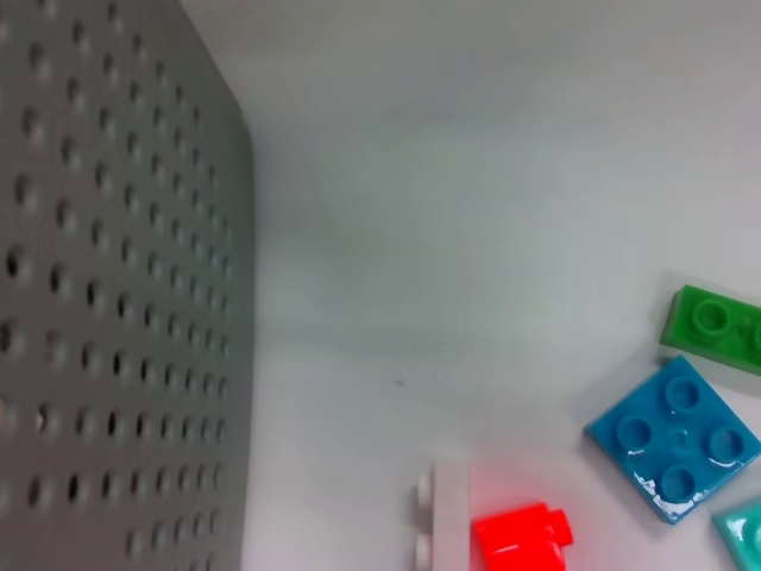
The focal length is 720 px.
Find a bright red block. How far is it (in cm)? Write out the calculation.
Pixel: (521, 540)
Edges: (477, 537), (572, 537)
Apparent span = 572 − 477 = 95 px
Actual span ≈ 2.4 cm
Distance = focal length × actual span ÷ apparent span = 720 × 2.4 ÷ 95 = 18.2 cm
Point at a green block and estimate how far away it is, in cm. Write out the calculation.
Pixel: (711, 326)
Edges: (709, 359), (729, 299)
Apparent span = √((729 − 709)² + (359 − 299)²) = 63 px
Actual span ≈ 1.6 cm
Distance = focal length × actual span ÷ apparent span = 720 × 1.6 ÷ 63 = 18.3 cm
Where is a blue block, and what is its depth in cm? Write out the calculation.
Pixel: (672, 434)
Edges: (629, 478), (721, 399)
Apparent span = √((721 − 629)² + (478 − 399)²) = 121 px
Actual span ≈ 3.1 cm
Distance = focal length × actual span ÷ apparent span = 720 × 3.1 ÷ 121 = 18.4 cm
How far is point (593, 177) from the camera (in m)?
0.212
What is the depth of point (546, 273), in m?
0.208
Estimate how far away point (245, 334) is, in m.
0.200
